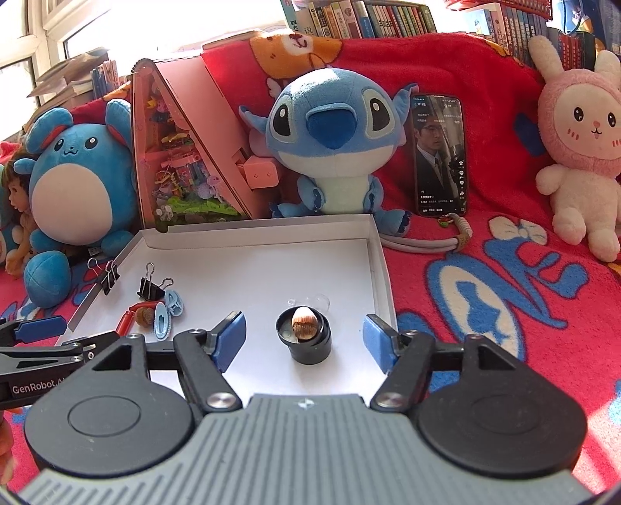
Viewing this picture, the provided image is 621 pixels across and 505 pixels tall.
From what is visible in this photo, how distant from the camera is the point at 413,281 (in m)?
0.260

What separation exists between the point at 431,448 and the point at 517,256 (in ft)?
1.016

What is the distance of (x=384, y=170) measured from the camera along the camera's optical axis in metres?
0.362

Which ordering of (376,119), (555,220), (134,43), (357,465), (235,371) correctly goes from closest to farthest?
(357,465) < (235,371) < (376,119) < (555,220) < (134,43)

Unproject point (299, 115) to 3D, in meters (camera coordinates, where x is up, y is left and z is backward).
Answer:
(0.126, 0.008, -0.257)

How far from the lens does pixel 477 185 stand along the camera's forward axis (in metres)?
0.345

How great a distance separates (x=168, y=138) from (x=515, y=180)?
1.534ft

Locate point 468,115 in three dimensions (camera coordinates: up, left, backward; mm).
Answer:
(176, -215, -314)

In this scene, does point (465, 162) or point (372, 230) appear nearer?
point (372, 230)

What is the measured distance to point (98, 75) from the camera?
1.045ft

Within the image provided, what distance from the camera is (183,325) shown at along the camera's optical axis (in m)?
0.246

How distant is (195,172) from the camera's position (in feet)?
1.048

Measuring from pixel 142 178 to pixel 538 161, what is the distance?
0.551 m

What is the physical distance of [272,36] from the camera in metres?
0.310

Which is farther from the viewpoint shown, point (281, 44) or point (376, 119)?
point (281, 44)

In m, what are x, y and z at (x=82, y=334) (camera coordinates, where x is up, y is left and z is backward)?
(-0.088, 0.231, -0.220)

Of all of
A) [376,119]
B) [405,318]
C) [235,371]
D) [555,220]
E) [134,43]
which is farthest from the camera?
[134,43]

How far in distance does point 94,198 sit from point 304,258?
28.4cm

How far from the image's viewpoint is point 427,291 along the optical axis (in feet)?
0.816

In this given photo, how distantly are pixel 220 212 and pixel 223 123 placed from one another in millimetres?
111

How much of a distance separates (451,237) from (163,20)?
2.397ft

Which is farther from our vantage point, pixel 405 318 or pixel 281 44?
pixel 281 44

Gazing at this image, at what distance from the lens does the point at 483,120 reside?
0.310 m
